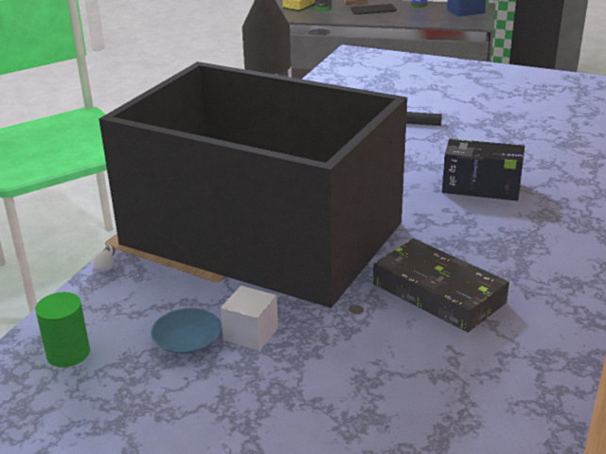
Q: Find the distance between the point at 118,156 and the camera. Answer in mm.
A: About 1246 mm
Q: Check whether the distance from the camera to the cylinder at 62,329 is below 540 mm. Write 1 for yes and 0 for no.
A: 0
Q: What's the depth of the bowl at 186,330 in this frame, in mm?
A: About 1146 mm
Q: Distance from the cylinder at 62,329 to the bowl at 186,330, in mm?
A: About 169 mm
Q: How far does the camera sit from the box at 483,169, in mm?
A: About 1423 mm
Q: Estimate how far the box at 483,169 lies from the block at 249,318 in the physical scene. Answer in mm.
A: About 543 mm
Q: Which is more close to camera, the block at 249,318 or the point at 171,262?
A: The block at 249,318
